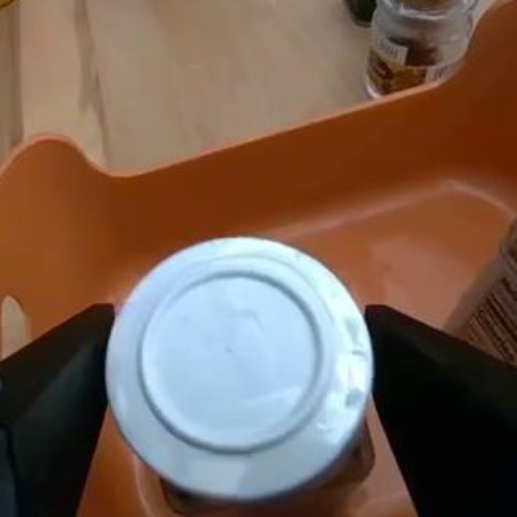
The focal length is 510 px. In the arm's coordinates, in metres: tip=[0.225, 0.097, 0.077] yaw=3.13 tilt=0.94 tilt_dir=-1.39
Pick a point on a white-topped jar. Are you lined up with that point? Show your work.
White-topped jar: at (238, 367)
Going straight down, the gripper lands at: (239, 321)
Offset right in the image ≈ 0.003 m
Offset up in the image ≈ -0.017 m
Image right, in the arm's axes = (cos(yaw), sin(yaw)) = (cos(3.13), sin(3.13)) = (-1.000, 0.012)
Image up, in the arm's axes = (-sin(yaw), cos(yaw)) = (-0.012, -1.000)
Move = offset right × image right + offset up × image up = 0.003 × (-1.000, 0.012) + (-0.017) × (-0.012, -1.000) = (-0.003, 0.017) m
New position = tip + move = (0.225, 0.097) + (-0.003, 0.017) = (0.222, 0.114) m
Length of the move = √((-0.003)² + 0.017²) = 0.017 m
Lined up (within 0.02 m)? 0.017 < 0.02, so yes
